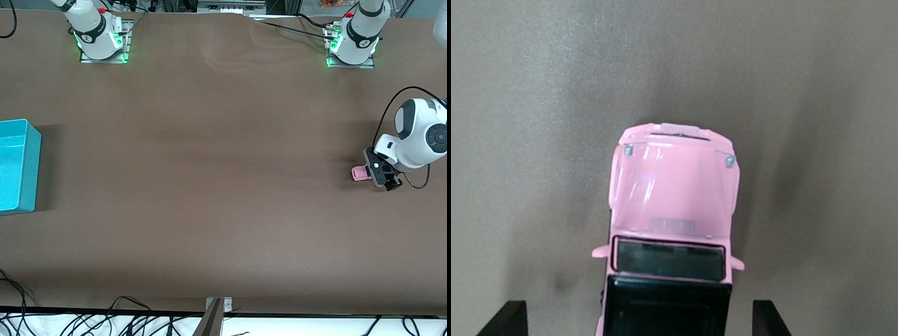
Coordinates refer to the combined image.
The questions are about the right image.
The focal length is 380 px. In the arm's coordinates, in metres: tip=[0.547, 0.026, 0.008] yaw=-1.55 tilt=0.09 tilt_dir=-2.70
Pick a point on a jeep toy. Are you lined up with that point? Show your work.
Jeep toy: at (671, 262)
Where the gripper would land: (640, 307)
Offset right in the picture ≈ 0.013 m
Offset up in the picture ≈ 0.032 m
Picture right, in the arm's axes = (cos(yaw), sin(yaw)) = (cos(-1.55), sin(-1.55)) = (0.021, -1.000)
Picture up, in the arm's axes = (-sin(yaw), cos(yaw)) = (1.000, 0.021)
Move = offset right × picture right + offset up × picture up = 0.013 × (0.021, -1.000) + 0.032 × (1.000, 0.021) = (0.032, -0.012) m
New position = tip + move = (0.547, 0.026) + (0.032, -0.012) = (0.579, 0.014) m
Length of the move = √(0.032² + (-0.012)²) = 0.034 m
Lined up (within 0.02 m)? 0.034 ≥ 0.02, so no
